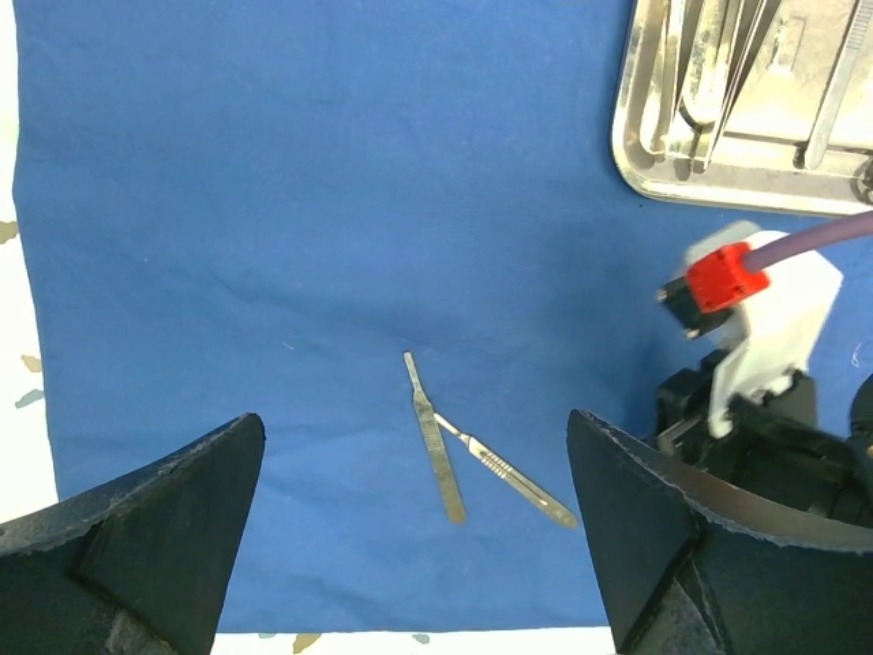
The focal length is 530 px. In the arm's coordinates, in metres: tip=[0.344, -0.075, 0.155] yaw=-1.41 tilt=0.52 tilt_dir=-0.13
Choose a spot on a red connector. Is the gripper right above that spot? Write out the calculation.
Red connector: pixel (719, 280)
Going straight down, the gripper lands at: (383, 290)
Error right in the image ≈ 0.116 m
Error up in the image ≈ 0.027 m
Image right, in the arm's axes = (cos(yaw), sin(yaw)) = (cos(-1.41), sin(-1.41)) = (0.160, -0.987)
Image up, in the arm's axes = (-sin(yaw), cos(yaw)) = (0.987, 0.160)
Move = error right × image right + error up × image up = 0.116 × (0.160, -0.987) + 0.027 × (0.987, 0.160) = (0.045, -0.110) m
New position = tip + move = (0.344, -0.075) + (0.045, -0.110) = (0.389, -0.185) m
Length of the move = √(0.045² + (-0.110)²) = 0.119 m
Lined up (within 0.02 m)? 0.119 ≥ 0.02, so no
